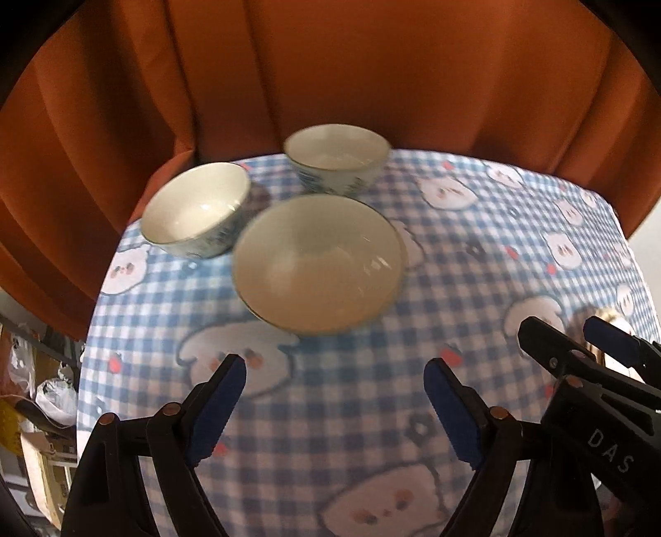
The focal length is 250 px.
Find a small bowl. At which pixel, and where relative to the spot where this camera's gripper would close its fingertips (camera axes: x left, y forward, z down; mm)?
[196,209], offset (164, 135, -131)

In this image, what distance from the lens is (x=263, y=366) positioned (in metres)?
0.210

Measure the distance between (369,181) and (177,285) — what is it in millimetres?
248

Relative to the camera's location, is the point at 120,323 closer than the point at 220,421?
No

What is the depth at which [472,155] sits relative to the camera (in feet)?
1.271

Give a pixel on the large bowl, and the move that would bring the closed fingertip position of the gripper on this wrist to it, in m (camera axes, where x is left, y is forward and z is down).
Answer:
[317,264], offset (0.013, 0.096, -0.056)

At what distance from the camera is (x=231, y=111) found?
27.6 cm

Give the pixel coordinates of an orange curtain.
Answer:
(331, 66)

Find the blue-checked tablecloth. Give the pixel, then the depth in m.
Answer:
(351,434), 0.182 m

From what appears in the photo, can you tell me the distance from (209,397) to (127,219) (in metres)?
0.469

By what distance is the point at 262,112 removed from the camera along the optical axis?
296 mm

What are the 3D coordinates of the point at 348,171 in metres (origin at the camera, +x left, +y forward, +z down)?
(-0.016, 0.240, -0.119)

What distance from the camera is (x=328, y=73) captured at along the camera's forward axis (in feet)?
0.837

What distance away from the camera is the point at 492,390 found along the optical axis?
7.66 inches

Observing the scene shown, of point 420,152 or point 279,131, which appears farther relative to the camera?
point 420,152

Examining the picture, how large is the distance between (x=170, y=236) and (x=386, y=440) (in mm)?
300

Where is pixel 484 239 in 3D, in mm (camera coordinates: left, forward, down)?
(-200, 287, -65)

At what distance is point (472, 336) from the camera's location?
8.80 inches

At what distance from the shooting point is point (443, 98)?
287mm

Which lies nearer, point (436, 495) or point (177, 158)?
point (436, 495)

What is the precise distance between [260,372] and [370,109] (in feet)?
1.256
